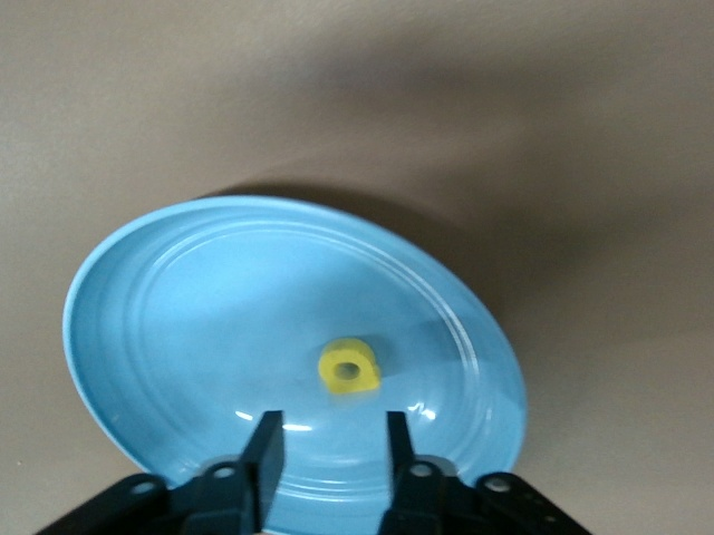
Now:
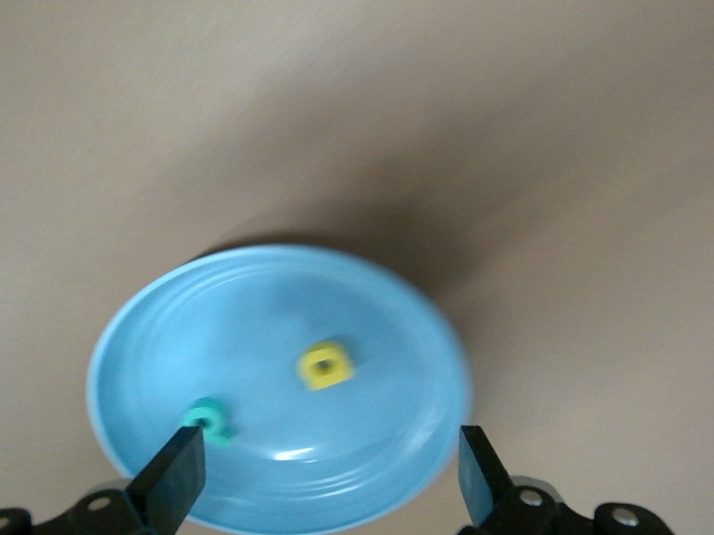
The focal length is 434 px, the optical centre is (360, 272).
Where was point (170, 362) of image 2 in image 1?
[167, 305]
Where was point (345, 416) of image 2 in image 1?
[354, 425]
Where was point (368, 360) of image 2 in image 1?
[404, 375]
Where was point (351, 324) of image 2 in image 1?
[398, 329]
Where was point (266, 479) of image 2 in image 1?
hidden
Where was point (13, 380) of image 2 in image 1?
out of view
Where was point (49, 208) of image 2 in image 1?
[58, 72]
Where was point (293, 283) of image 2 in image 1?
[341, 259]
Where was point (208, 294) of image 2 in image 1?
[230, 240]
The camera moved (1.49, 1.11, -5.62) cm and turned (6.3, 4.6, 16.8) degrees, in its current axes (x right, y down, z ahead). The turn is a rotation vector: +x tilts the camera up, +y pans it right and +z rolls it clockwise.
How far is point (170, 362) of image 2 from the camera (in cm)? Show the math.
In image 1: (167, 305)
Lens distortion: small
Corrected for the turn = (167, 305) rotated by (-6.3, -4.6, -16.8) degrees = (146, 419)
Shift in y = 419 - 362 = 57 px
Pixels from centre = 419 - 272 = 147 px
Depth = (focal length * move down - pixels from centre * move ahead) / shift = (434 * 1.11 - 147 * (-5.62)) / 57 = (481.74 - (-826.14)) / 57 = 1307.88 / 57 = 22.9 cm
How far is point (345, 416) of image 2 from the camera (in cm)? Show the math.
In image 1: (354, 425)
Lens distortion: small
Corrected for the turn = (354, 425) rotated by (-6.3, -4.6, -16.8) degrees = (372, 480)
Shift in y = 480 - 416 = 64 px
Pixels from centre = 480 - 272 = 208 px
Depth = (focal length * move down - pixels from centre * move ahead) / shift = (434 * 1.11 - 208 * (-5.62)) / 64 = (481.74 - (-1168.96)) / 64 = 1650.7 / 64 = 25.8 cm
